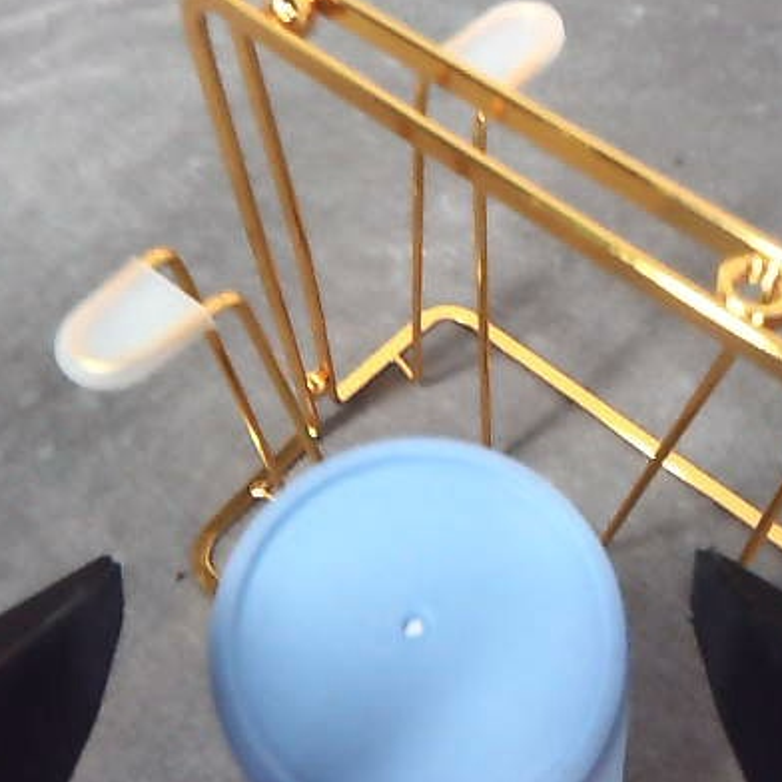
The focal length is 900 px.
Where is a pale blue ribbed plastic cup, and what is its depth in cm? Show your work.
Pixel: (419, 629)
Edges: (210, 644), (625, 644)
Apparent span = 625 - 210 = 415 px
Actual span: about 5.5 cm
Distance from the camera = focal length * actual span / apparent span = 900 * 5.5 / 415 = 11.9 cm
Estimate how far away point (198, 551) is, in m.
0.283
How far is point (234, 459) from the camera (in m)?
0.299
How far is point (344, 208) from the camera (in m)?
0.351
